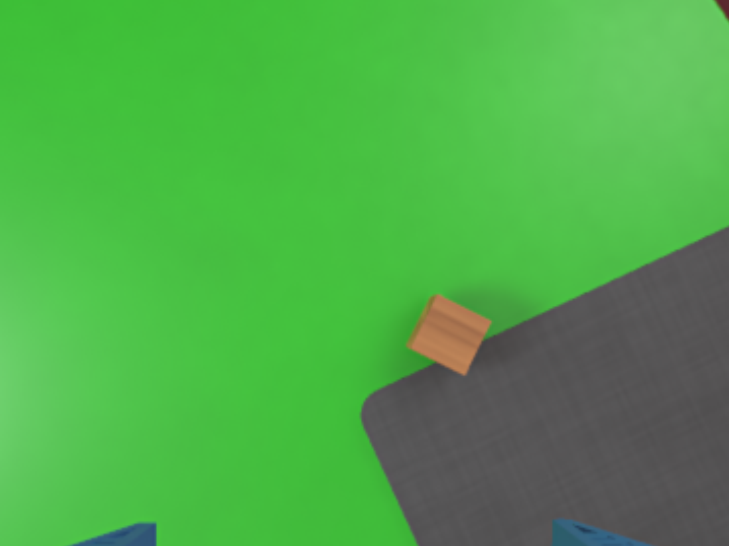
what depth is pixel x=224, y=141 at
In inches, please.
About 11.9 inches

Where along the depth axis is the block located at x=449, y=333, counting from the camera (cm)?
About 27.2 centimeters

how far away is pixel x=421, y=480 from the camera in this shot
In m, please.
About 0.291 meters

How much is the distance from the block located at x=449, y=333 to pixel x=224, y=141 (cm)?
About 12.9 centimeters

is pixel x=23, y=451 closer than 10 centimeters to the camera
No

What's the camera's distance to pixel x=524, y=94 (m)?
About 0.307 meters

